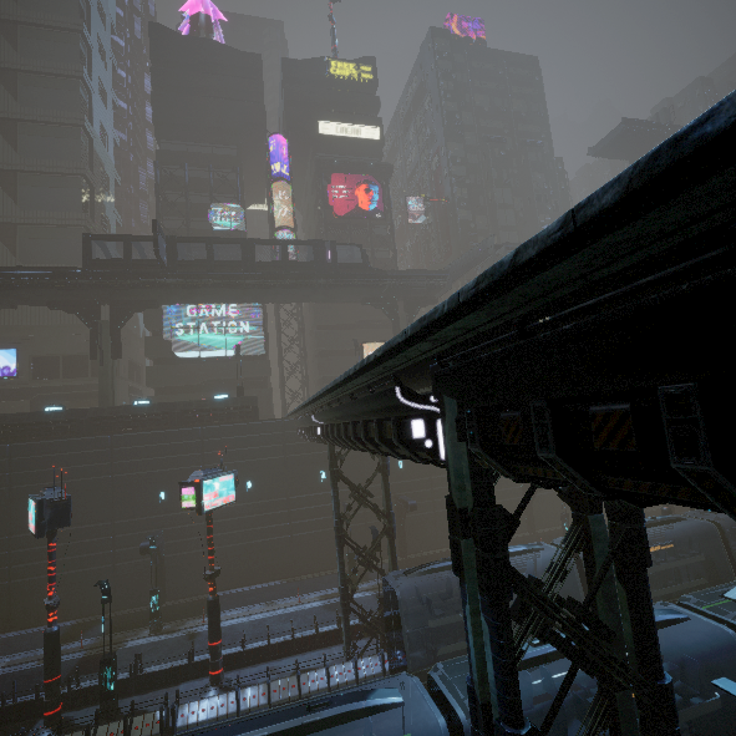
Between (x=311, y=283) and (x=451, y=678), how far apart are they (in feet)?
94.6

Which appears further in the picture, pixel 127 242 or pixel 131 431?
pixel 127 242

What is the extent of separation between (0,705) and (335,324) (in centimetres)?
3739

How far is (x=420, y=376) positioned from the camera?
9777mm

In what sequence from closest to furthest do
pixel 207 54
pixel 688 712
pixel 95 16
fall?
1. pixel 688 712
2. pixel 207 54
3. pixel 95 16

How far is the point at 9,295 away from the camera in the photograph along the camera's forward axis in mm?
30420

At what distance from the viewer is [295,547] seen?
30.4m

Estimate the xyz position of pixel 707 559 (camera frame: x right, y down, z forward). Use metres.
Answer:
(16.65, 9.42, 19.32)

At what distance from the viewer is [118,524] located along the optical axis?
27543 mm

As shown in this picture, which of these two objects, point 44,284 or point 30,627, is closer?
point 30,627

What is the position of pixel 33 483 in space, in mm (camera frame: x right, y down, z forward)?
(-22695, 7866, 26849)

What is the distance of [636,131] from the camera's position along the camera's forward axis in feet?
153

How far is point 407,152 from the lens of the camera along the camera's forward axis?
63.3m

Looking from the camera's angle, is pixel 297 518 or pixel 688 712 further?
pixel 297 518

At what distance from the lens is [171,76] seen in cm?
4456

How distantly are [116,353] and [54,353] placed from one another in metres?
14.7

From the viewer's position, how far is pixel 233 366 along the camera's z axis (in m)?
41.5

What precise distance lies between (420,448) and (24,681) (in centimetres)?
2559

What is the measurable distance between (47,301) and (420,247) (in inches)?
1807

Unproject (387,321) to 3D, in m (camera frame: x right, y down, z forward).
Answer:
(2.37, -5.49, 48.00)

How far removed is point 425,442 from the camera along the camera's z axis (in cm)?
748

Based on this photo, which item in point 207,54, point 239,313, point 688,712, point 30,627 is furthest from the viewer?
point 207,54

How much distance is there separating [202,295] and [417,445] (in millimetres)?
31557
